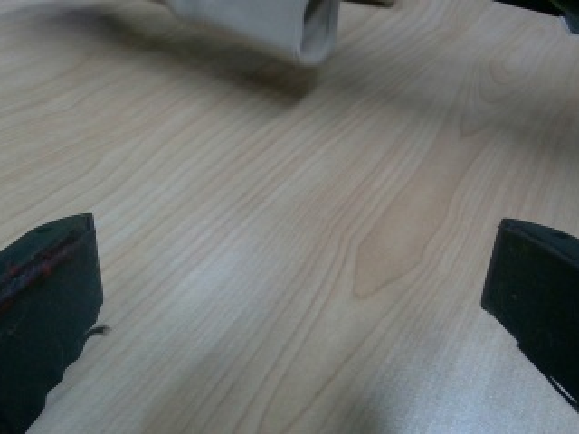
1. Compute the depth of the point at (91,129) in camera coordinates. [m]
0.194
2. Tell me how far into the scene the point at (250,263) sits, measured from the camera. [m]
0.148
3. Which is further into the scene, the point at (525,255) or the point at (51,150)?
point at (51,150)
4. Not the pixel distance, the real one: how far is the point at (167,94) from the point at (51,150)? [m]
0.073
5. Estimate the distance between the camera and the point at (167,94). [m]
0.222
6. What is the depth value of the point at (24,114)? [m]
0.196
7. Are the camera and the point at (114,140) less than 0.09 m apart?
no
